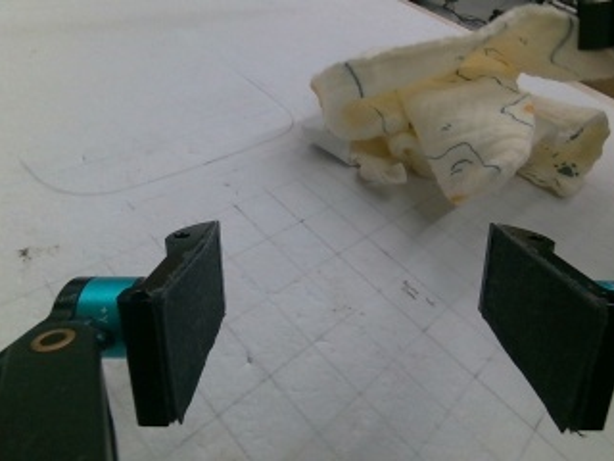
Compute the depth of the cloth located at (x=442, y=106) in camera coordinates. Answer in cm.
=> 19.1 centimeters.
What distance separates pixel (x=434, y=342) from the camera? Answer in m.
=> 0.160 meters.
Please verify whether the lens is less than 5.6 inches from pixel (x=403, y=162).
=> No.
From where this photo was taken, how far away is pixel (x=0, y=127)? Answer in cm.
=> 19.8 centimeters.
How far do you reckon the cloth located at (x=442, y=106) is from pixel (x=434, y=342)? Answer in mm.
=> 106 millimeters.
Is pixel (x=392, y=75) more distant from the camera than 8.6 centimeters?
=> Yes.
